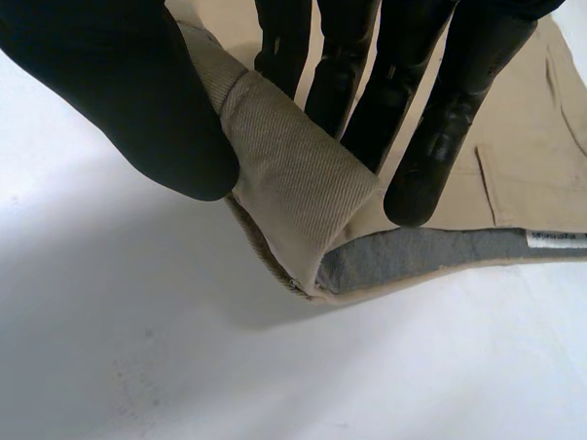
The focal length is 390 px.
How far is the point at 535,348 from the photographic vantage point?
0.24 metres

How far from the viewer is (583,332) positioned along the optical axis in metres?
0.26

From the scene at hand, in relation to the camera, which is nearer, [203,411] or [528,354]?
[203,411]

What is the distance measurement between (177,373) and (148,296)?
3.3 cm

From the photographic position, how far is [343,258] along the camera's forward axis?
19.8cm

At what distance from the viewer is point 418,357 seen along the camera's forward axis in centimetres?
20.0

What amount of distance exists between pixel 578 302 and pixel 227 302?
0.827 feet

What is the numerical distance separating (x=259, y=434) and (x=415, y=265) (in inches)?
4.72

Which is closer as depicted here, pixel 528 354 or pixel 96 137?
pixel 96 137

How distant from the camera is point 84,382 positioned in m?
0.14

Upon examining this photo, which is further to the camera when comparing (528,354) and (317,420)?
(528,354)

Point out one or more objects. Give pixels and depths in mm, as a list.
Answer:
- small white label (558, 241): 278 mm

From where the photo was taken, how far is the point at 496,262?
0.24m

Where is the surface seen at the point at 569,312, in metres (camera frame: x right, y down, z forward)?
(0.189, 0.064, 0.262)

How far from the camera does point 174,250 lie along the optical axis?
6.61 inches

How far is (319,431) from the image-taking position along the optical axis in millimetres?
168

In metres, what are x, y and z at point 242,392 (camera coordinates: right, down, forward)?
(-0.021, 0.072, 0.160)

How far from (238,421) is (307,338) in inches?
1.80
